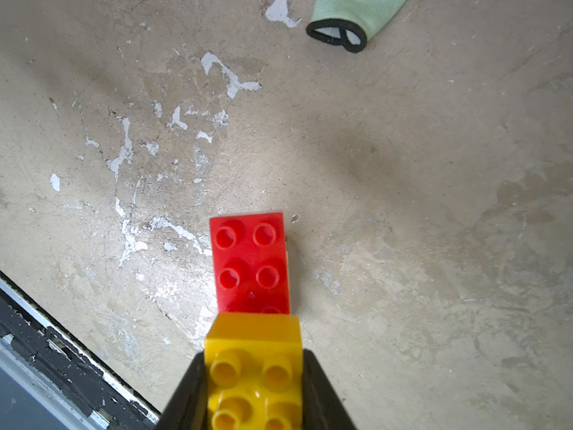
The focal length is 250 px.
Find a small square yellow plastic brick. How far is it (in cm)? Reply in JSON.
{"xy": [253, 343], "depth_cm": 8.0}
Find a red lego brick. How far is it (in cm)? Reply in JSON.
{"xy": [248, 238], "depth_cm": 10.5}
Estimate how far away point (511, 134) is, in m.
0.202
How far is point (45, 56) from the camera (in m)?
0.256
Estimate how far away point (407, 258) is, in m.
0.224
